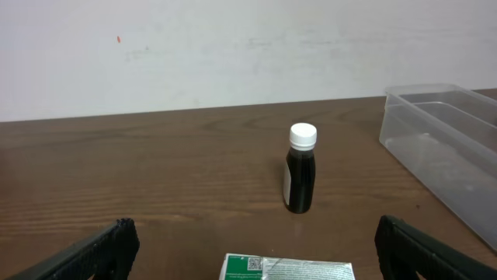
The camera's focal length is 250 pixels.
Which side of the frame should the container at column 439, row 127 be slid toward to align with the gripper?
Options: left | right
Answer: left
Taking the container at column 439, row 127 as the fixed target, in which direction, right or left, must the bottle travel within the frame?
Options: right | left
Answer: right
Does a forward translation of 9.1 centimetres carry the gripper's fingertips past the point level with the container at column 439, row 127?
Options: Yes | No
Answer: No
